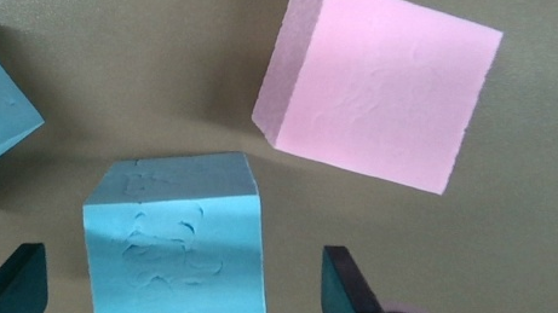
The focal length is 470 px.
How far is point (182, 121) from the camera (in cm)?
21.8
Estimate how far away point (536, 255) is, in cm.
23.1
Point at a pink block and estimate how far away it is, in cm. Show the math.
Position in the image: (379, 83)
Endpoints: (346, 168), (401, 0)
Apparent size = √((401 - 346)² + (168 - 0)²) = 177 px
Physical size ≈ 5.9 cm
Depth = focal length × physical size / apparent size = 470 × 5.9 / 177 = 15.7 cm
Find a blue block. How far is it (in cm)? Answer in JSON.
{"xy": [176, 253], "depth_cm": 16.1}
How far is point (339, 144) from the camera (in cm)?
15.9
